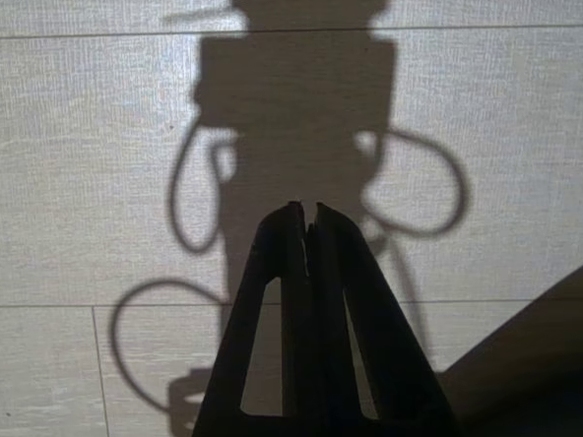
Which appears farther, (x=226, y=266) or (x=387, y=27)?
(x=226, y=266)

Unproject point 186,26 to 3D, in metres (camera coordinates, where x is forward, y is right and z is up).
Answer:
(0.420, -0.069, 0.125)

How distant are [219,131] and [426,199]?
0.503 feet

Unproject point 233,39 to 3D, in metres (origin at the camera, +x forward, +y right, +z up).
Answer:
(0.424, -0.038, 0.117)

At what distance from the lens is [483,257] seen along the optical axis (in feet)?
1.559

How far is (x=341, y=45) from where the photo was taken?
0.428 metres

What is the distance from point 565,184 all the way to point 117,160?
0.314 m

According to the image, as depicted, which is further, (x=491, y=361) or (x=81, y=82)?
(x=491, y=361)

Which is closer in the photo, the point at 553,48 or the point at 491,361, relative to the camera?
the point at 553,48

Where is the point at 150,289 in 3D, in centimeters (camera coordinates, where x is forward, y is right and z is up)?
(47.2, -10.6, -5.4)

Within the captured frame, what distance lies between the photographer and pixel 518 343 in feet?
1.627

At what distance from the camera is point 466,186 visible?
0.459 meters

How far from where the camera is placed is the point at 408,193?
45.9 cm

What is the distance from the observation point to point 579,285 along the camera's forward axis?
1.589ft

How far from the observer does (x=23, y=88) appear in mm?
426

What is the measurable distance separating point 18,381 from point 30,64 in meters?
0.247

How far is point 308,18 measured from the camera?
0.422 meters

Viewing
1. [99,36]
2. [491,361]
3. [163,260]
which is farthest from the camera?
[491,361]

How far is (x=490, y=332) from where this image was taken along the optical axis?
0.493 meters

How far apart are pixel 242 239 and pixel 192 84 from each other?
0.114 m

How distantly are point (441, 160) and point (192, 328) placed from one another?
0.721 ft

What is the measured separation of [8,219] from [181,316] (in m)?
0.145

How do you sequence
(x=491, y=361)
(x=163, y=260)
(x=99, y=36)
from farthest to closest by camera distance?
(x=491, y=361) → (x=163, y=260) → (x=99, y=36)
